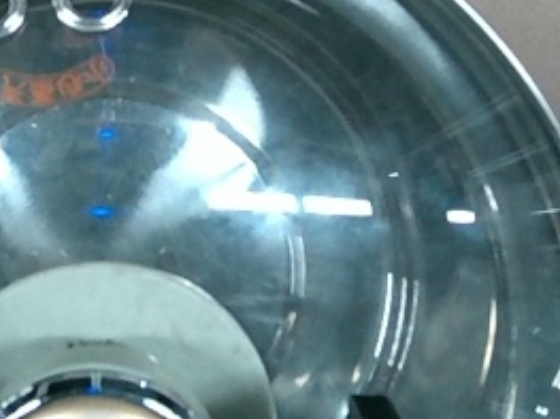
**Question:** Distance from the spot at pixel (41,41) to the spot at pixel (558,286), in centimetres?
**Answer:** 11.8 centimetres

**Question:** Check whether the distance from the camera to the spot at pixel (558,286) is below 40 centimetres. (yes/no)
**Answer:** yes

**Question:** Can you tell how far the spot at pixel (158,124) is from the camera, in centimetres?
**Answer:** 16.9 centimetres

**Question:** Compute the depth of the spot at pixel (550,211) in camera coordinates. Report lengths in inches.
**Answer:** 7.1 inches

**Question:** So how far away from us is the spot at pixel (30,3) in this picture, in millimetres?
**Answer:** 163 millimetres

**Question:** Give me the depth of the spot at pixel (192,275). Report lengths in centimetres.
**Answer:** 17.0 centimetres

